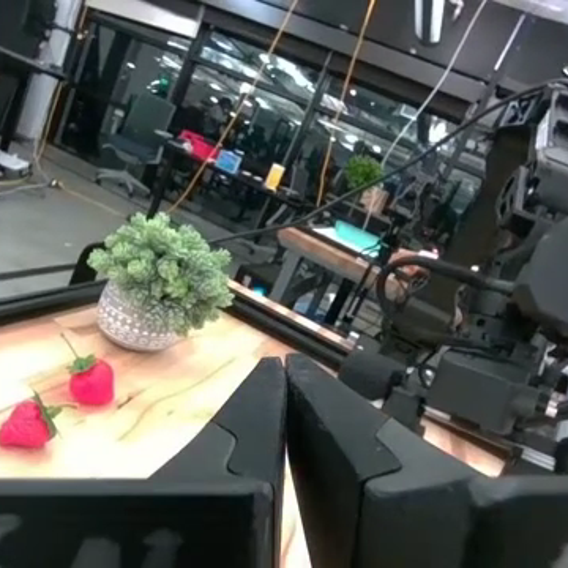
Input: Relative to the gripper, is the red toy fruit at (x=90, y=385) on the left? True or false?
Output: True
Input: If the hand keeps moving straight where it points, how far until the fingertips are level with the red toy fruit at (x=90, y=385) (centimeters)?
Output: 27.5
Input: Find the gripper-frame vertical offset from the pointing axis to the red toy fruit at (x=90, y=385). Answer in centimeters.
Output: 16.5 down
